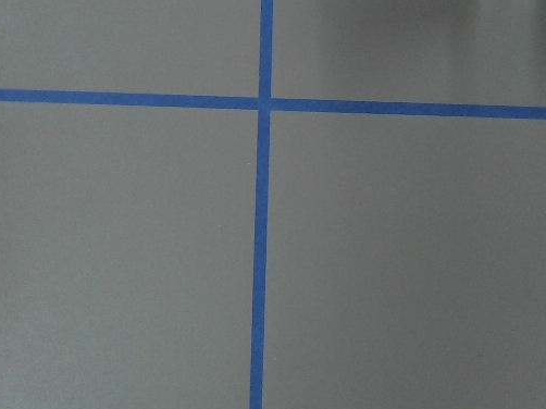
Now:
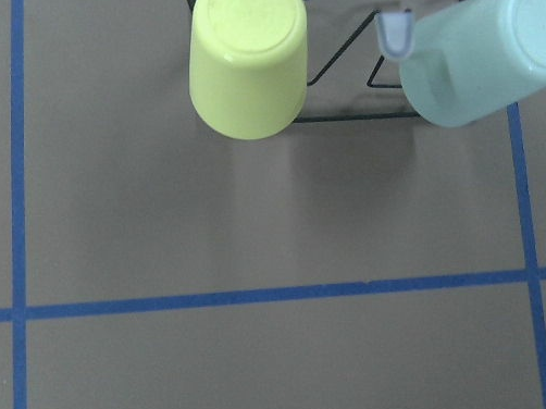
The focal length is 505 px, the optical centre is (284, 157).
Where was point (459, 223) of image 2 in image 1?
out of view
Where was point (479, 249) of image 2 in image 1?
out of view
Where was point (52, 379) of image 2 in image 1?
[293, 168]
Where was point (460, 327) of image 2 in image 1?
out of view
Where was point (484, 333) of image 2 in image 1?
out of view
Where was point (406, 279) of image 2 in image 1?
out of view
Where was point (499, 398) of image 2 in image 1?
out of view
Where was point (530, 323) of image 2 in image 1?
out of view
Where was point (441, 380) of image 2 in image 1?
out of view
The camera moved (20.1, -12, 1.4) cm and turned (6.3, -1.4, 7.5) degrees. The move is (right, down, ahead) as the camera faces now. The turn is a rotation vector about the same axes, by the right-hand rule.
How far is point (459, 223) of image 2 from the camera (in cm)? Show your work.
Same point in image 1: out of view, so can't triangulate
Estimated depth ≈ 40.0 cm
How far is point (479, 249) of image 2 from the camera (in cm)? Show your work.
Same point in image 1: out of view, so can't triangulate
Estimated depth ≈ 39.8 cm
